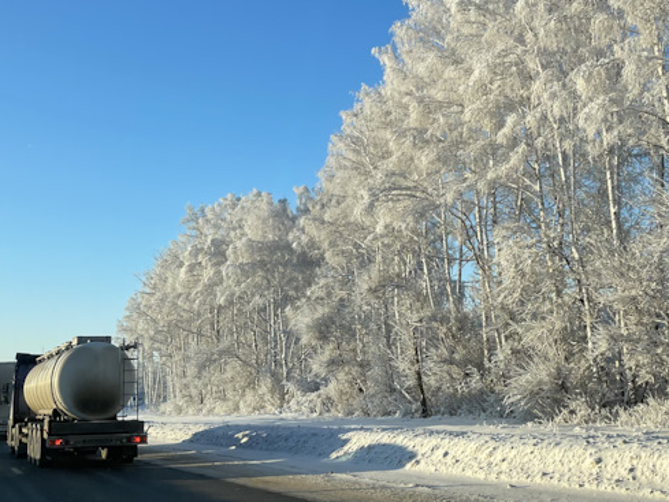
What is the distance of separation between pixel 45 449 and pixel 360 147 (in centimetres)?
1853

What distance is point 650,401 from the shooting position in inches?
819

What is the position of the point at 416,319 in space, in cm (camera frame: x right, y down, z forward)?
(296, 243, 3109)

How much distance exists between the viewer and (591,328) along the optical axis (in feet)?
72.7

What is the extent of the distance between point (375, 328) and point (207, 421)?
1411cm

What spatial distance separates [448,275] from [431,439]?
1373 cm

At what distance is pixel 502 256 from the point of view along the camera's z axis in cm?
2512

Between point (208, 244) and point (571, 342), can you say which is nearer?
point (571, 342)

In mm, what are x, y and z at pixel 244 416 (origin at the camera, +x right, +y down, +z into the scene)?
(-5037, 9274, 49541)

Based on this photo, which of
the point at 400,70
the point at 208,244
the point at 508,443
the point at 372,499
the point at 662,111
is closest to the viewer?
the point at 372,499

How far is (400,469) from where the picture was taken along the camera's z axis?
17.9 m

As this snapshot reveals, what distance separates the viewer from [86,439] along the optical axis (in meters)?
23.4

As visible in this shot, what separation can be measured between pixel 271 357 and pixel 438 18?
30.5 m

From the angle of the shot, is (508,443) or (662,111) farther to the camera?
(662,111)

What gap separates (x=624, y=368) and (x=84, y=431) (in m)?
14.2

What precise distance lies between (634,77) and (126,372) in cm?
1573

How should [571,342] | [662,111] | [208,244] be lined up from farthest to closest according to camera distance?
[208,244] > [571,342] > [662,111]

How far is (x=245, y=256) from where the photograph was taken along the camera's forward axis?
53.2 meters

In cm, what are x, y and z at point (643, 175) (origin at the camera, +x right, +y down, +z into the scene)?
(918, -224, 2520)

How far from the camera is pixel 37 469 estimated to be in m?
23.4

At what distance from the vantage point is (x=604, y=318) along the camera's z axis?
76.2 ft

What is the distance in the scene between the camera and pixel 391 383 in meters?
35.4

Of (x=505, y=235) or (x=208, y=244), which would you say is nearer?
(x=505, y=235)
